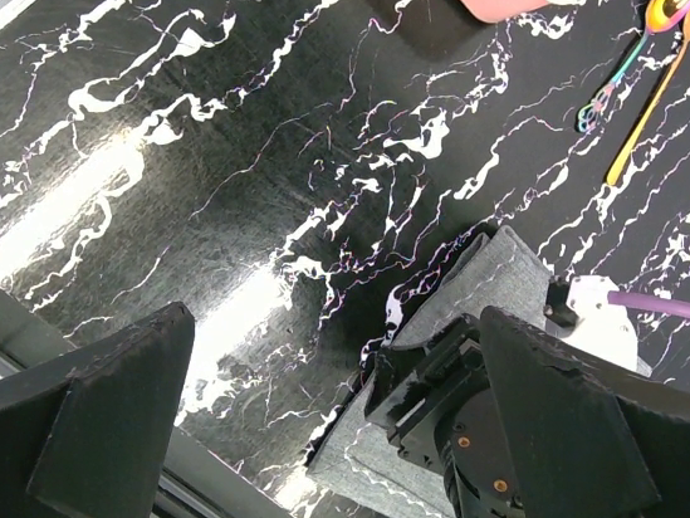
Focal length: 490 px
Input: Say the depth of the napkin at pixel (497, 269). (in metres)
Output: 0.416 m
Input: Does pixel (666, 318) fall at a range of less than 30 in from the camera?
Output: yes
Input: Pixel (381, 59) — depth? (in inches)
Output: 14.3 in
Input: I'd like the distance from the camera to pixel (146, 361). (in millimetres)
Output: 113 mm
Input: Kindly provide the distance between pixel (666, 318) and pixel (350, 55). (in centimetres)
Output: 40.9 cm
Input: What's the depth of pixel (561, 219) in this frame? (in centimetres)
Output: 43.4 cm
